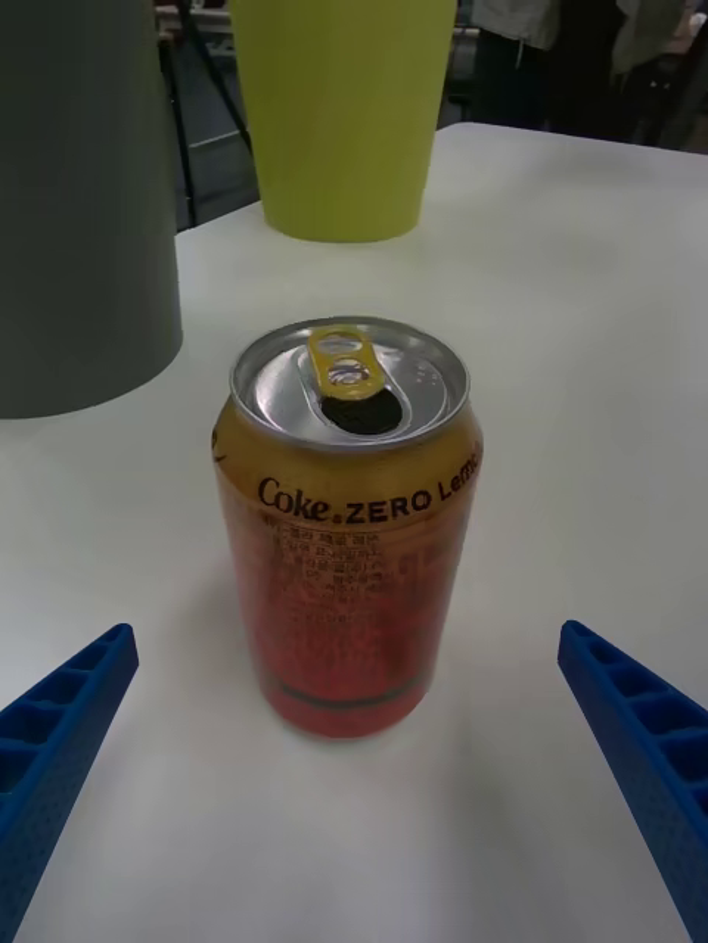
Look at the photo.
Question: Camera distance of the can located at 353,531? Answer in a sentence.
Answer: The camera is separated from the can located at 353,531 by 12.6 cm.

Question: What width must the gripper clear to close on the can located at 353,531? Answer in a sentence.
Answer: Side to side, the width of the can located at 353,531 is about 6.2 cm.

